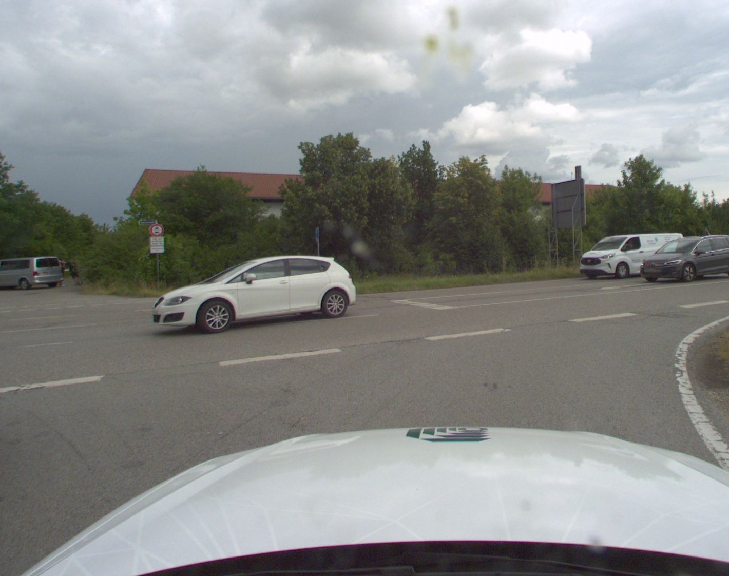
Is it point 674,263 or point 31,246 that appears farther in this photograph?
point 31,246

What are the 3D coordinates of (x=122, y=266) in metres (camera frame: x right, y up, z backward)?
(-13.14, 1.31, -30.17)

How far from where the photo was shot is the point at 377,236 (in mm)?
28284

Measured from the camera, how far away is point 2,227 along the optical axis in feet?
125

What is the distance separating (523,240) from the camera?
3015 centimetres

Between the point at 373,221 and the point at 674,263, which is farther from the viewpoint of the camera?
the point at 373,221

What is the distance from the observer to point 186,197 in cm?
3135

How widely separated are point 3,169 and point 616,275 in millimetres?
41040

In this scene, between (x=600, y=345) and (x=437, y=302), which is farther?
(x=437, y=302)

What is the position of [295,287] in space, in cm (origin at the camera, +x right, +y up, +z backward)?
(-139, 4, -1111)

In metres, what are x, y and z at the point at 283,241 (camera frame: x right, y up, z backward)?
(-4.17, 2.55, -27.68)

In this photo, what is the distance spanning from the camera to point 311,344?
808cm

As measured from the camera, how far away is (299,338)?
8780 mm

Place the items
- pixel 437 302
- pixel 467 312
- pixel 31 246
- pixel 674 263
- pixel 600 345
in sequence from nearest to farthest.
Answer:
1. pixel 600 345
2. pixel 467 312
3. pixel 437 302
4. pixel 674 263
5. pixel 31 246

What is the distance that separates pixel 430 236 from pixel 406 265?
2747mm

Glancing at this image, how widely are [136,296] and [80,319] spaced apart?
10.1 meters

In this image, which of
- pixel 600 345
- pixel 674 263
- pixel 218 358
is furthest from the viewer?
pixel 674 263

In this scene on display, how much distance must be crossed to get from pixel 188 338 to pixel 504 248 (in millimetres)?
23600

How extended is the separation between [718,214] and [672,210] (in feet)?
19.9

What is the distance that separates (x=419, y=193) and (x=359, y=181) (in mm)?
10992

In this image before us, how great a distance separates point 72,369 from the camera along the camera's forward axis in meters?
7.34

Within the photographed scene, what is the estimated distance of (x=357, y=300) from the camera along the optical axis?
11.9 metres

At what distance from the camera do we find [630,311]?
368 inches
